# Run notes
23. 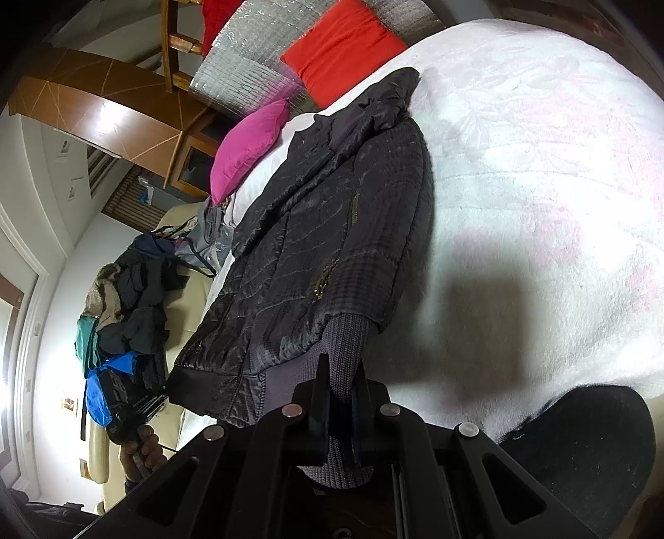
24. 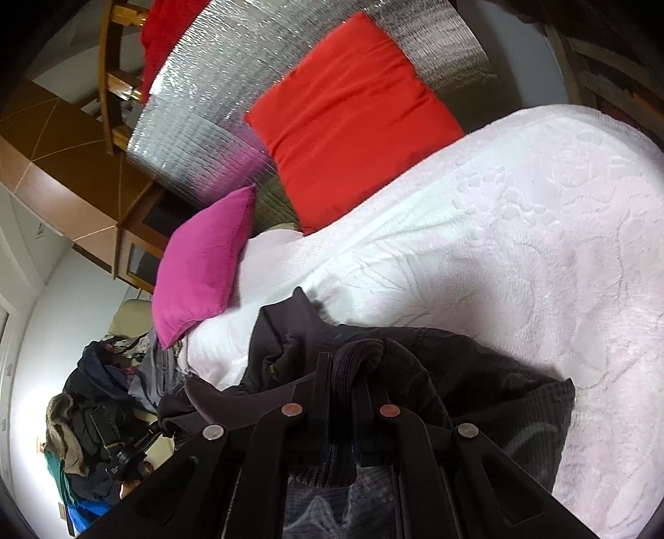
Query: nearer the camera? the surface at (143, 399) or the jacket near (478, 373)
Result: the jacket near (478, 373)
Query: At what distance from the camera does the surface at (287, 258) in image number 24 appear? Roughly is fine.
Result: 46cm
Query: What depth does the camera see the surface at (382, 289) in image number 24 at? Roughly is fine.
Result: 29cm
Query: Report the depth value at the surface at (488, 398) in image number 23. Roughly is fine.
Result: 12cm
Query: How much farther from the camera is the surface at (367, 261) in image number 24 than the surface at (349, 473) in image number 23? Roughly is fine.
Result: 24cm
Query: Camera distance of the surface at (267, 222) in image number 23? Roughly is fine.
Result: 44cm
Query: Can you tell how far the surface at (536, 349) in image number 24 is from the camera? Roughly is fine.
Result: 14cm
